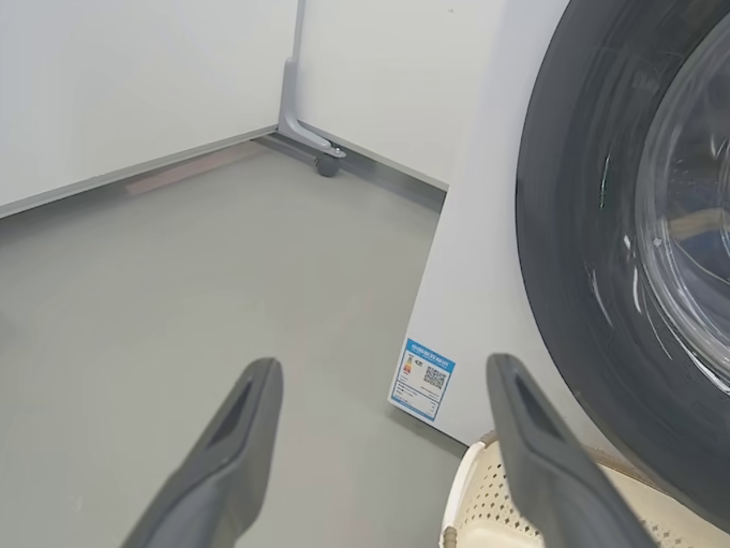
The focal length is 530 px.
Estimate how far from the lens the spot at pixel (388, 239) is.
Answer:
Estimated at 97.7 centimeters.
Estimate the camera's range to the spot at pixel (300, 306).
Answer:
Roughly 76.9 centimeters.
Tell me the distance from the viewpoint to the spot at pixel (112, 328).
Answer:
66.2 centimeters or so.
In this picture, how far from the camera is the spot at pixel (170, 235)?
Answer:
It's roughly 84.5 centimeters from the lens.
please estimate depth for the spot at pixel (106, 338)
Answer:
I'd estimate 64.8 centimeters.
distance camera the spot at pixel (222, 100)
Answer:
100.2 centimeters.
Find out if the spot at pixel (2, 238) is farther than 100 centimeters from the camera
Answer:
No.
